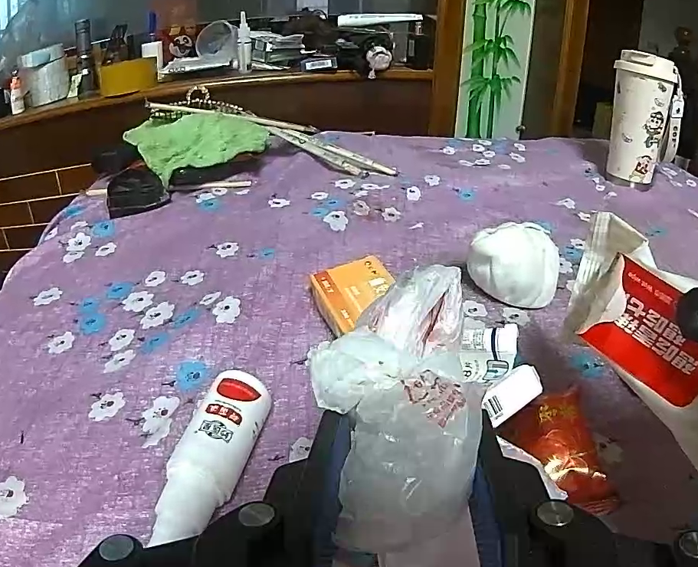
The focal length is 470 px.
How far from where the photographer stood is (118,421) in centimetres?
22.0

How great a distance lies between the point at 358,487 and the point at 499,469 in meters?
0.031

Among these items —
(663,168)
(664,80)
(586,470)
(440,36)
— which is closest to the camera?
(586,470)

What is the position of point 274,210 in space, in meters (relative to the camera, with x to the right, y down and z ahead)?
(-0.071, -0.069, 0.441)

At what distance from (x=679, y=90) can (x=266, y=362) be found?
1.987 ft

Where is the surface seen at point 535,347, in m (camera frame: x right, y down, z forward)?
(0.114, 0.039, 0.272)

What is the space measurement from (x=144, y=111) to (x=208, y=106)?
24.7 centimetres

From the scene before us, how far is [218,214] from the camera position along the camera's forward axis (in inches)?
17.07

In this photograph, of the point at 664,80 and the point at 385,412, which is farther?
the point at 664,80

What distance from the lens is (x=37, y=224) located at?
796mm

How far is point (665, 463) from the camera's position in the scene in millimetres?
185

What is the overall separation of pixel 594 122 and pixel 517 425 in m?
3.831

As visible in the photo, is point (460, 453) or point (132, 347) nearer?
point (460, 453)

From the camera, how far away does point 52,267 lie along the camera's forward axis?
0.347 metres

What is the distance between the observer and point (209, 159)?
47.8cm

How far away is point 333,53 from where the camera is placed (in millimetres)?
734

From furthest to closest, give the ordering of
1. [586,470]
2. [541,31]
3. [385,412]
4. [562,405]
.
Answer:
[541,31] → [562,405] → [586,470] → [385,412]

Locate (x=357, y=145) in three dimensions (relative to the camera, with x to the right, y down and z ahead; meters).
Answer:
(0.009, -0.182, 0.606)

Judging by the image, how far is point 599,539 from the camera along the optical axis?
0.205 feet

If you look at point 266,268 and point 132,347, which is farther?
point 266,268

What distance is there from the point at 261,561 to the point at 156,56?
0.900m

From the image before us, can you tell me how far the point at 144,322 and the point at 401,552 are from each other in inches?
9.93

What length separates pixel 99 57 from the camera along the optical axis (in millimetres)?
771
